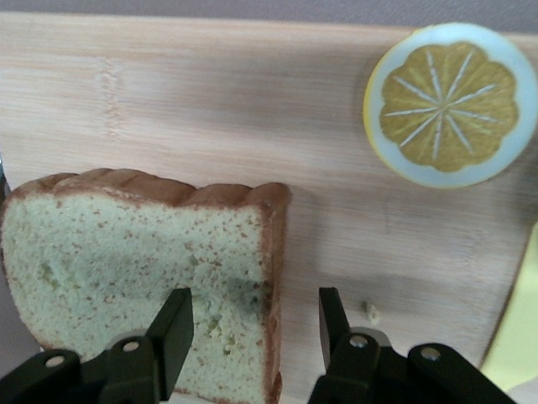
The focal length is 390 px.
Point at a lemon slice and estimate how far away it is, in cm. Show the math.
Pixel: (452, 96)
Edge pixels: (451, 23), (451, 187)
Apparent size = 187 - 23 = 164 px
Physical size ≈ 5.8 cm
Depth = focal length · physical size / apparent size = 390 · 5.8 / 164 = 13.8 cm
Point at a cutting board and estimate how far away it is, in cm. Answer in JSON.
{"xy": [196, 101], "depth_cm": 16.3}
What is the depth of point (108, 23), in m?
0.16
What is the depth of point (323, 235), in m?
0.17
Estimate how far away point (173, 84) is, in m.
0.16
